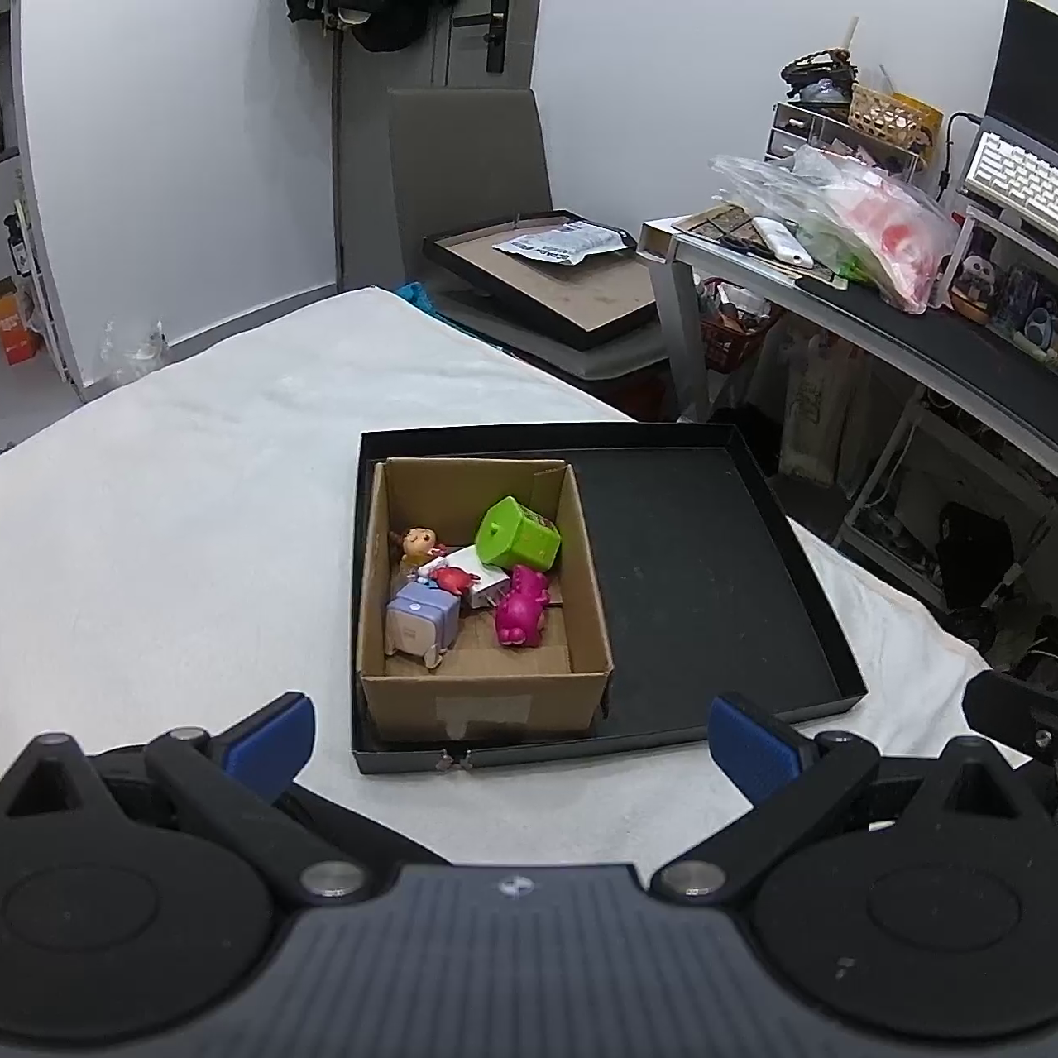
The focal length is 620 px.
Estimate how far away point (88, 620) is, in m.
0.43
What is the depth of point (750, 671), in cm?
46.3
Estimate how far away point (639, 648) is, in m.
0.47
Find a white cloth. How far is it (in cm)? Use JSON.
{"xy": [132, 530], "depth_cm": 50.9}
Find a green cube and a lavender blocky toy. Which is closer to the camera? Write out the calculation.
Green cube: pixel (517, 534), depth ≈ 45.2 cm
Lavender blocky toy: pixel (423, 625), depth ≈ 41.0 cm
Comparison: 41.0 < 45.2
Answer: lavender blocky toy
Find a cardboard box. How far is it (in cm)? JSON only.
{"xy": [488, 700], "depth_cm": 34.9}
